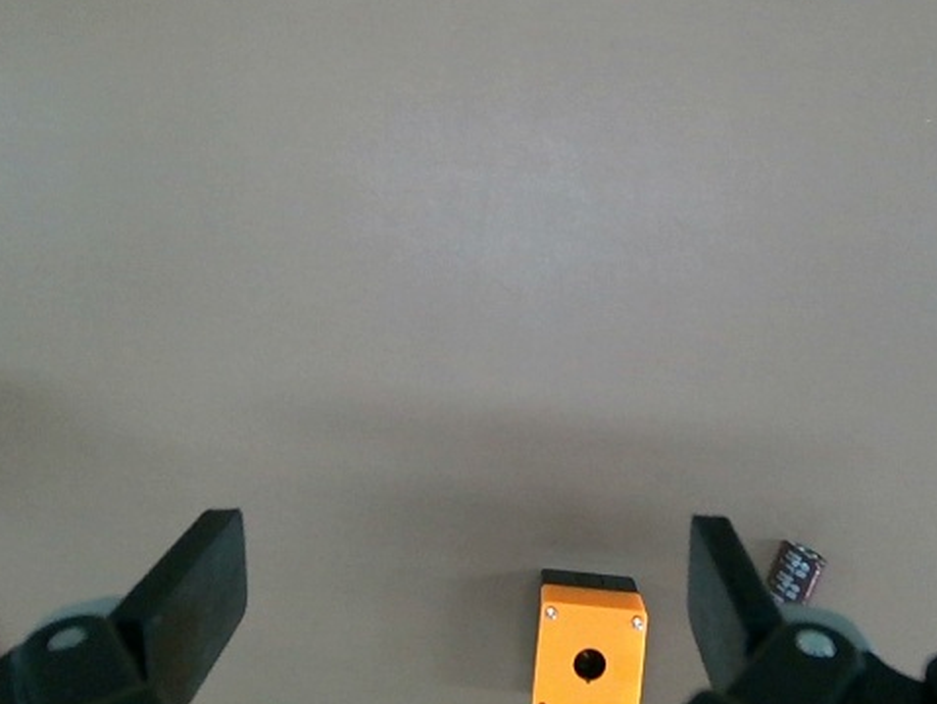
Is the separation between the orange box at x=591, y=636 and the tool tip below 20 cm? No.
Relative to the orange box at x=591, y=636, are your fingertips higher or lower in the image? Higher.
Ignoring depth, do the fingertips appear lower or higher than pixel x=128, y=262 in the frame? Lower.
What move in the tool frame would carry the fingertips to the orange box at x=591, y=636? Right: 5.9 cm; down: 23.8 cm; forward: 32.6 cm.
